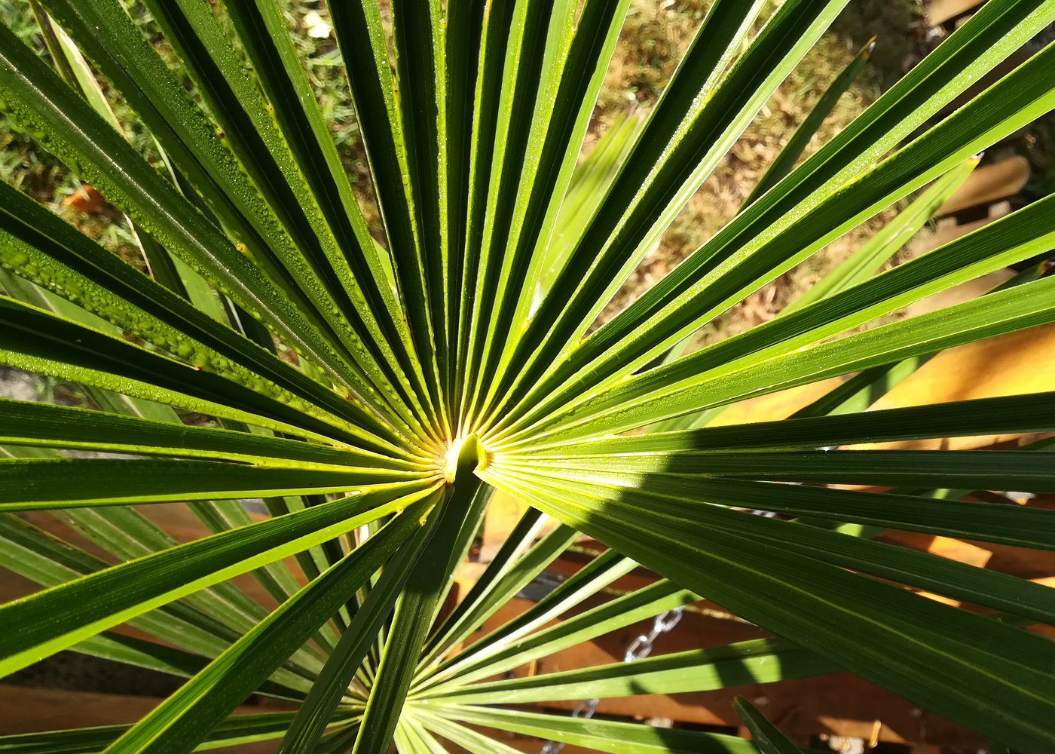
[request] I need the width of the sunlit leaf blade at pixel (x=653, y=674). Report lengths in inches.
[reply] 1.2 inches
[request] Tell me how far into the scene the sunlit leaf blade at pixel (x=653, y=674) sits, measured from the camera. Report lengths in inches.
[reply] 25.9 inches
